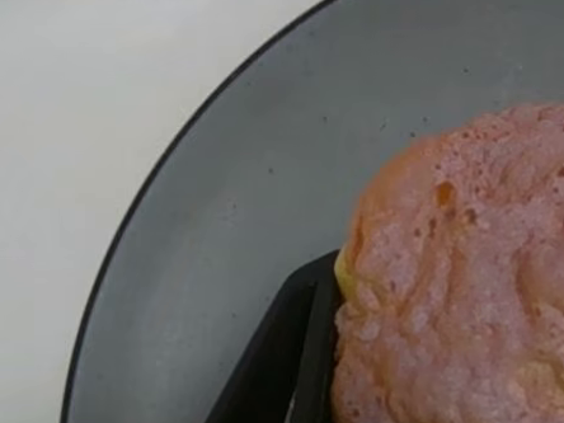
camera depth of pixel 53,193:
24 centimeters
range to pixel 398,267:
9 centimeters
distance from camera to pixel 90,131:
24 centimeters
pixel 187,286 camera distance:
20 centimeters
pixel 187,286–pixel 53,193 distance:
6 centimeters
pixel 398,267 ↔ pixel 337,33 distance:
11 centimeters
